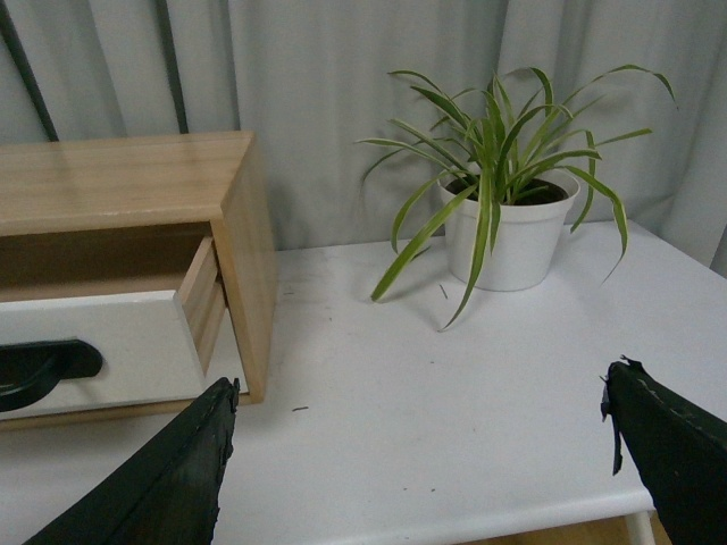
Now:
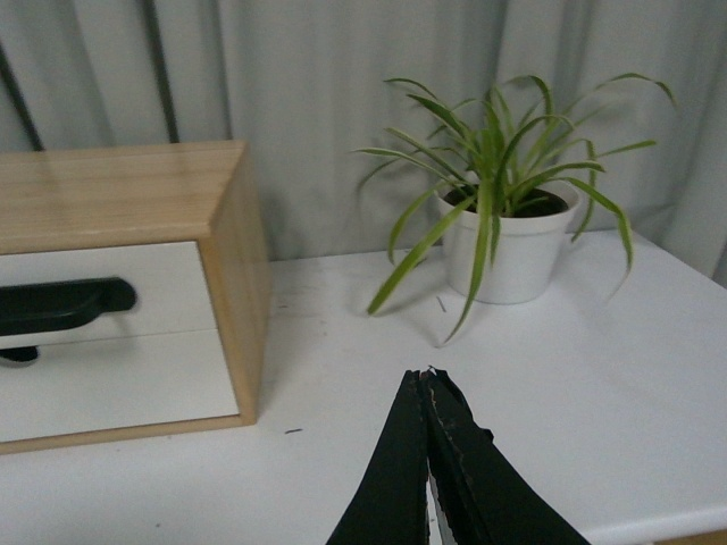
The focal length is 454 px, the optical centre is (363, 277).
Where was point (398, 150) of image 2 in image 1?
[401, 141]
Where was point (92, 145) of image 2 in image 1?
[104, 137]
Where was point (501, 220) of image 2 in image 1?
[501, 208]
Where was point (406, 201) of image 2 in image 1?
[409, 191]
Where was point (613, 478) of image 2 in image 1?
[608, 452]
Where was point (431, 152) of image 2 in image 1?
[433, 143]
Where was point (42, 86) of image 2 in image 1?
[57, 79]
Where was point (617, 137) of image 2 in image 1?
[616, 128]
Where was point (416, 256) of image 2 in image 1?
[418, 244]
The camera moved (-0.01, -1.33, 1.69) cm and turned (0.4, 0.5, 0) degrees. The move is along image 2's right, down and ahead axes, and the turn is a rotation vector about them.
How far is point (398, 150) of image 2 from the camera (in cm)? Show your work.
Match in image 1: (401, 141)
Lens distortion: small
Corrected for the turn = (401, 141) rotated by (-0.4, -0.5, 0) degrees = (397, 145)
Shift in y = 145 - 150 = -5 px, too small to triangulate
Depth ≈ 64.5 cm
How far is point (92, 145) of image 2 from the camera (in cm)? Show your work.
Match in image 1: (104, 137)
Lens distortion: small
Corrected for the turn = (104, 137) rotated by (-0.4, -0.5, 0) degrees = (99, 140)
Shift in x = 99 - 92 = 7 px, too small to triangulate
Depth ≈ 58.1 cm
